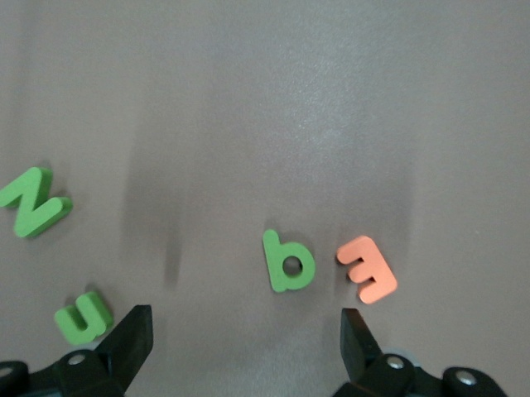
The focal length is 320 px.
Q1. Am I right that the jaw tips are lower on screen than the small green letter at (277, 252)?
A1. Yes.

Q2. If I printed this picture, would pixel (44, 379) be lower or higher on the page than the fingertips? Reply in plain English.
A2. In the picture, pixel (44, 379) appears lower than the fingertips.

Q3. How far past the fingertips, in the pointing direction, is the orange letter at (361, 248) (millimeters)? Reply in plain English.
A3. The remaining forward travel before the fingers are even with the orange letter at (361, 248) is 7 mm.

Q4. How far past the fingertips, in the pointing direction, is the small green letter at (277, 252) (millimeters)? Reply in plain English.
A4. The remaining forward travel before the fingers are even with the small green letter at (277, 252) is 7 mm.

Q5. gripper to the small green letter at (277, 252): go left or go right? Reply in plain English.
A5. With respect to the fingers, the small green letter at (277, 252) is located on the right.

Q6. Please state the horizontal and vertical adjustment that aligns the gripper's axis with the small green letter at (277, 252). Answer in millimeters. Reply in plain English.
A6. The sideways and vertical offset from the gripper's axis to the small green letter at (277, 252) is 15 mm to the right and 35 mm up.

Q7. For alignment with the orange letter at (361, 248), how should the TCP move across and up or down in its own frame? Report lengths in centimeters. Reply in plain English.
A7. To line the gripper up with the orange letter at (361, 248) in its own frame, it should move 5.9 cm to the right and 3.7 cm up.

